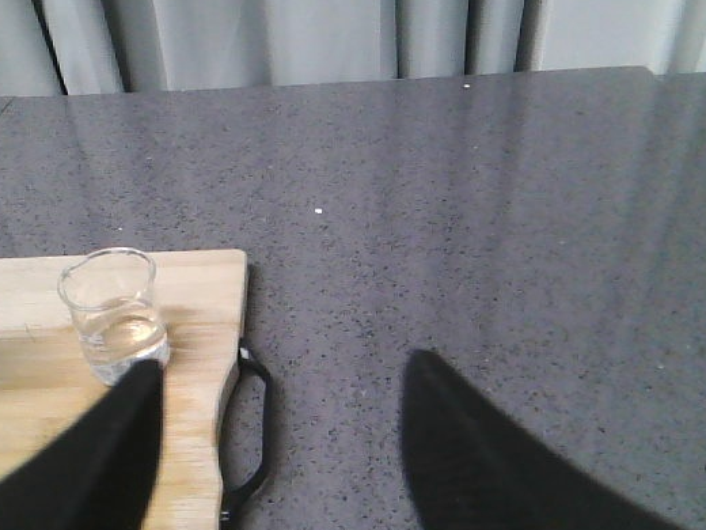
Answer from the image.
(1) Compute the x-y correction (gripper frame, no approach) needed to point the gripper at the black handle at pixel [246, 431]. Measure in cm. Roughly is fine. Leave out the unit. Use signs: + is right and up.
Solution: (-2, -15)
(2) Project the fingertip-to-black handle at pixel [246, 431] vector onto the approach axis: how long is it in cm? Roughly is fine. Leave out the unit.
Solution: 19
